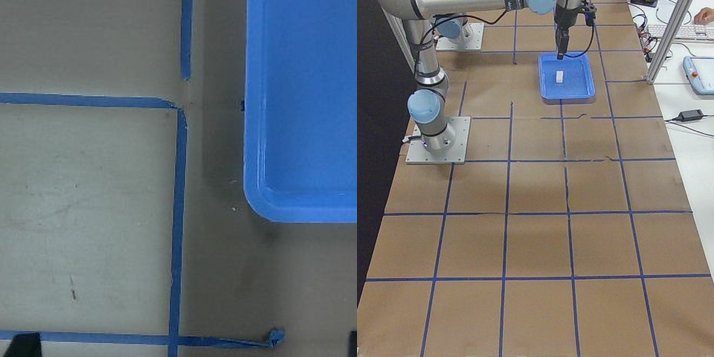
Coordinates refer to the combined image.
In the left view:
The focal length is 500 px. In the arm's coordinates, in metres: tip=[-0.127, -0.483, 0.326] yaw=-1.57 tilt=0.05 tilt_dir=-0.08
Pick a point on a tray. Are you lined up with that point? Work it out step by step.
Tray: at (264, 200)
Spot straight below the gripper: (172, 195)
Offset right in the image ≈ 0.084 m
Offset up in the image ≈ -0.003 m
Image right, in the arm's axes = (cos(yaw), sin(yaw)) = (cos(-1.57), sin(-1.57)) = (0.001, -1.000)
Image up, in the arm's axes = (-sin(yaw), cos(yaw)) = (1.000, 0.001)
Move = offset right × image right + offset up × image up = 0.084 × (0.001, -1.000) + (-0.003) × (1.000, 0.001) = (-0.003, -0.084) m
Target = tip + move = (-0.127, -0.483) + (-0.003, -0.084) = (-0.130, -0.567) m
Length of the move = √((-0.003)² + (-0.084)²) = 0.084 m
Lined up (within 0.02 m)? 0.084 ≥ 0.02, so no
